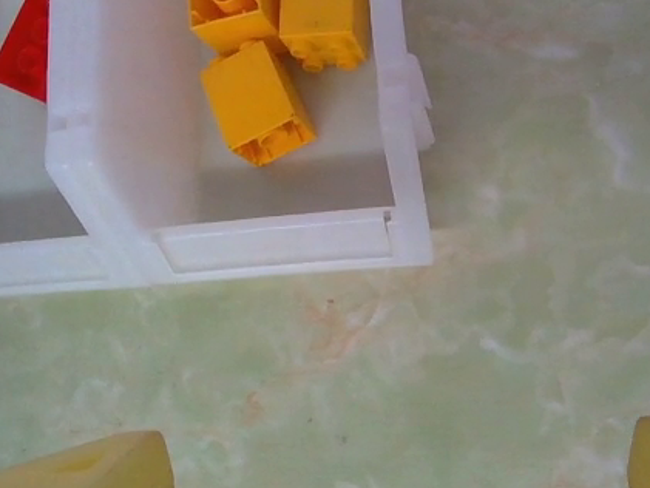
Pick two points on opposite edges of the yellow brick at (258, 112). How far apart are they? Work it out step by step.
Real span: about 4.8 cm
Endpoints: (230, 56), (280, 155)
Span in pixels = sqrt((280 - 230)^2 + (155 - 56)^2) = 111 px
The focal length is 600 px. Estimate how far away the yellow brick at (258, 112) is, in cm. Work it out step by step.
Distance from the camera = focal length * real span / span in pixels = 600 * 4.8 / 111 = 25.9 cm
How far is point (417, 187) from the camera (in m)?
0.207
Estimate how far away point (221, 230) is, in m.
0.231
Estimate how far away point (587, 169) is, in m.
0.253
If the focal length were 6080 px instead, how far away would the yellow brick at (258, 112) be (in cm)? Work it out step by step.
Distance from the camera = focal length * real span / span in pixels = 6080 * 4.8 / 111 = 262.9 cm
